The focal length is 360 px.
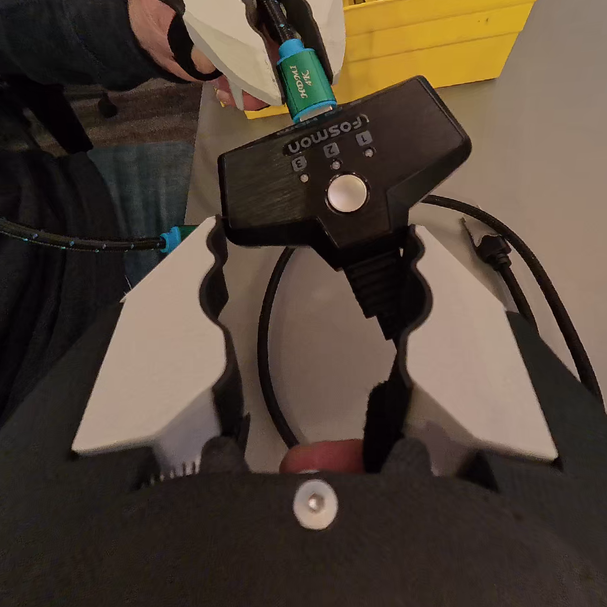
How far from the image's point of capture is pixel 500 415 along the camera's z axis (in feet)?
0.223

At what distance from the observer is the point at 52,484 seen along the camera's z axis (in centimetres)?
6.1

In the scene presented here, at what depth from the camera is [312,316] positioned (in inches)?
11.18

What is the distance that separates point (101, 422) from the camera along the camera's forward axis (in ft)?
0.223

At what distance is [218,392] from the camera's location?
7.3cm

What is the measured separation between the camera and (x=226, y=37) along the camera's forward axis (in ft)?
0.448

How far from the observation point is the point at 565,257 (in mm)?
267

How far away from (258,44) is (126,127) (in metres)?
1.616

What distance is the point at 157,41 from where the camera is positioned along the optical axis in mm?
226

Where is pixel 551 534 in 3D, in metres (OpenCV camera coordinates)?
(0.032, 0.029, 0.051)

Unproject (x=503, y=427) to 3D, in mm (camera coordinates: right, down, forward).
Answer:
(35, 21, 66)

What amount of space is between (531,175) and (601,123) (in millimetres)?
90

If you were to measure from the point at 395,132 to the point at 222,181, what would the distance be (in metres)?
0.069

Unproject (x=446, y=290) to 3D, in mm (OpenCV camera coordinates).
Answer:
(38, -4, 94)

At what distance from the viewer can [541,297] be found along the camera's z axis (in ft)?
0.853

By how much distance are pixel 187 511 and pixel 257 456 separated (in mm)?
215
